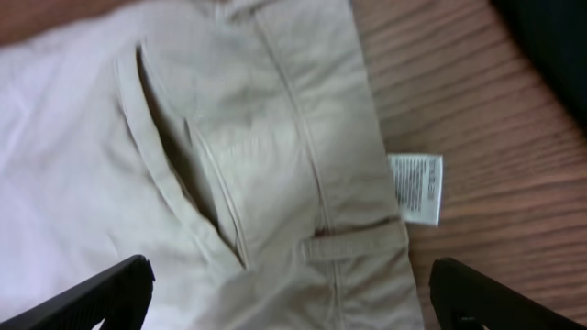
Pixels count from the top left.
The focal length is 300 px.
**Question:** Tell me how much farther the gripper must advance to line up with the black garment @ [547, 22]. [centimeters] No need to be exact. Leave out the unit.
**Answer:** 10

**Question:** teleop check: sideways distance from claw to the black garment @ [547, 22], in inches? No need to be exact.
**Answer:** right 5

